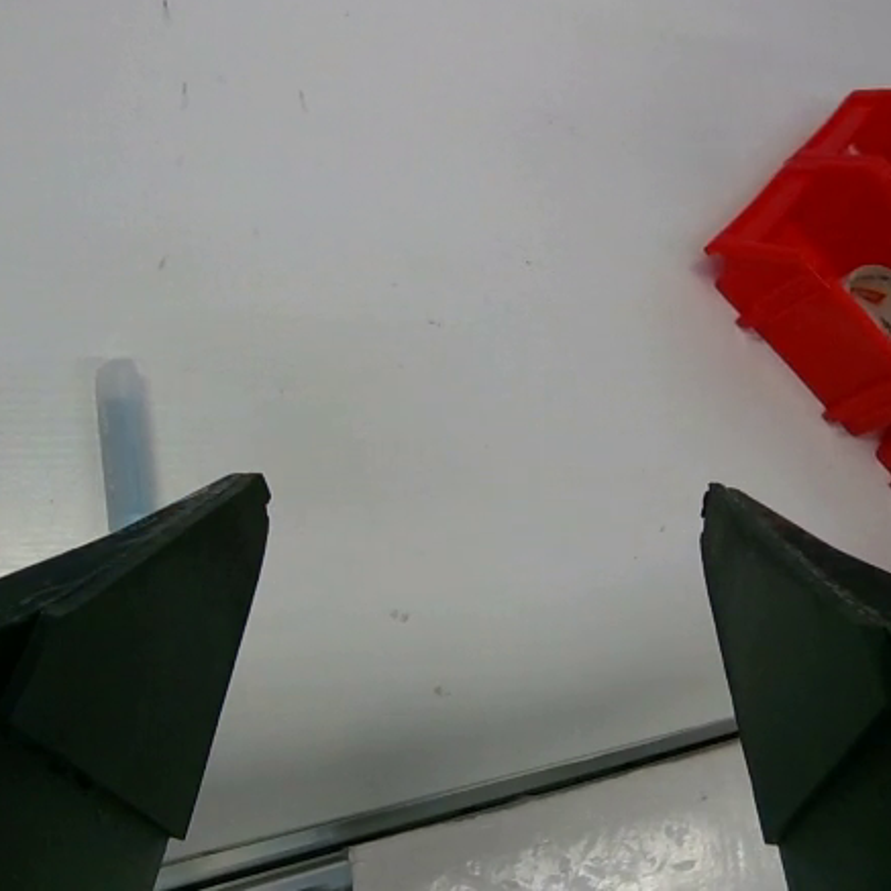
How far is the fingertip position from the metal strip at (492, 798) in cm? Answer in JSON. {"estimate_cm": 29.0}
